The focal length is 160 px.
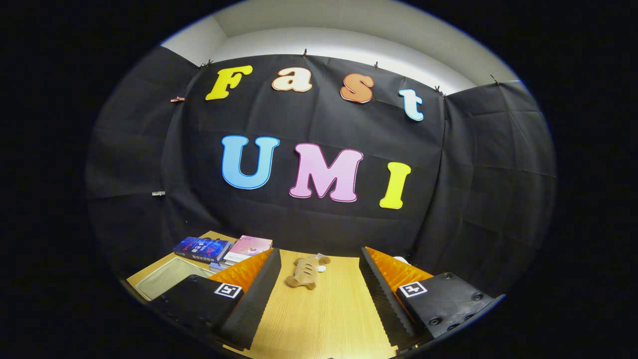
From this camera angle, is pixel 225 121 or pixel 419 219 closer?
pixel 225 121

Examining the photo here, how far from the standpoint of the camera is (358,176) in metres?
0.868

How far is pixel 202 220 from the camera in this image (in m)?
0.876

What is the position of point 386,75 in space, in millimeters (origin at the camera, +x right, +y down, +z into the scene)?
(424, -874, 811)

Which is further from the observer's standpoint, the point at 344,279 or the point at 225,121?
the point at 225,121

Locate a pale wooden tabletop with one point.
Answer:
(324,319)

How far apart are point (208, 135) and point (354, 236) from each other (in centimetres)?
114.7

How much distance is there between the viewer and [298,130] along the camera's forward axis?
32.13 inches

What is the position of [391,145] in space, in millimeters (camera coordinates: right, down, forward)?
(389, -266, 866)

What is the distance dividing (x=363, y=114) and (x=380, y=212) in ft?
2.135

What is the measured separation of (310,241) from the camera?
88.9 centimetres

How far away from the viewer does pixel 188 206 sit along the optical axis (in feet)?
2.730

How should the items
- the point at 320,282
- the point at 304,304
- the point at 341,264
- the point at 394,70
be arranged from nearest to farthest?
the point at 304,304, the point at 320,282, the point at 341,264, the point at 394,70

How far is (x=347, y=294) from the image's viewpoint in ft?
1.559

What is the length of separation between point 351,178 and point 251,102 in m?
0.776

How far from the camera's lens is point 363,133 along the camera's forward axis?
843mm

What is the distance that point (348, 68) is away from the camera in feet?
2.578

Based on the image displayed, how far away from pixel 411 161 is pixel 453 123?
1.796 feet
